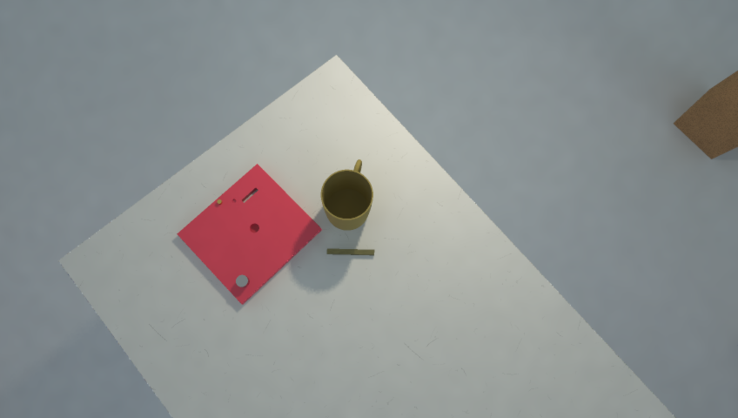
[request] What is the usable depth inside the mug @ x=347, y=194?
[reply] 0.111m
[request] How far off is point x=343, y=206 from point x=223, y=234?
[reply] 0.252m
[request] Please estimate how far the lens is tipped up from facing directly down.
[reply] 14°
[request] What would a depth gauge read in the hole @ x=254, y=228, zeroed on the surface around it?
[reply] 0.011m
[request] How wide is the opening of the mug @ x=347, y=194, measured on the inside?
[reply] 0.094m
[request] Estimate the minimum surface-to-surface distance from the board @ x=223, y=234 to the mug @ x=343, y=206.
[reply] 0.023m
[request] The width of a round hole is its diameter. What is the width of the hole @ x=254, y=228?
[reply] 0.020m
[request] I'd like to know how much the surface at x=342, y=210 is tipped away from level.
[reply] 0°
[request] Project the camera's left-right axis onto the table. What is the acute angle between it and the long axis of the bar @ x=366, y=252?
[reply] 1°
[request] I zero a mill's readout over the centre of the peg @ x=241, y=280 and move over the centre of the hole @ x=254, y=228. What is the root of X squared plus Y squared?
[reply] 0.110m
